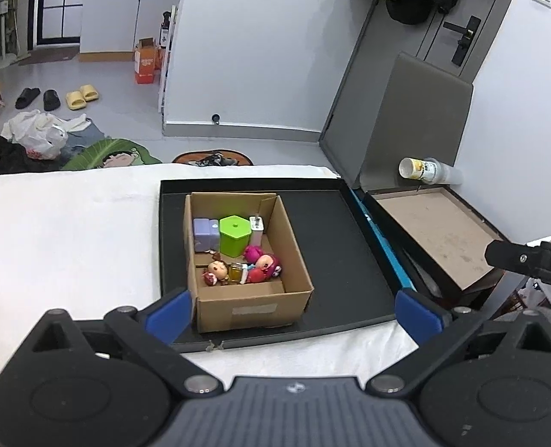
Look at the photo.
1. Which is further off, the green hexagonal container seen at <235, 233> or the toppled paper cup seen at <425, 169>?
toppled paper cup
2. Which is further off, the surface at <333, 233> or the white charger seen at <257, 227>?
surface at <333, 233>
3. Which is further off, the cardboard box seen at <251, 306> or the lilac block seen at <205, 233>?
lilac block
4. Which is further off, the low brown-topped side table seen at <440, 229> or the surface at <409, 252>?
low brown-topped side table seen at <440, 229>
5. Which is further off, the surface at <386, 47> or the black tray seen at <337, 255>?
surface at <386, 47>
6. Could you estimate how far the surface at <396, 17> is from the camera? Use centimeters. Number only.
110.0
